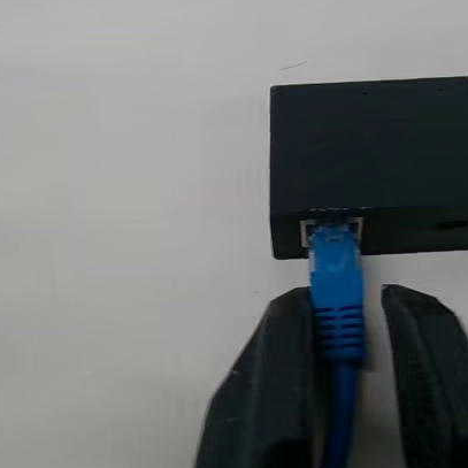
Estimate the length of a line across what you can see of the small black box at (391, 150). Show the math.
True size ≈ 4.5 cm
Opposite edges: (388, 80), (396, 252)
Size in pixels = √((396 − 388)² + (252 − 80)²) = 172 px
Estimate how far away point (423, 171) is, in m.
0.102
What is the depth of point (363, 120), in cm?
11.0
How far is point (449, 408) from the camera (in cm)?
6.2
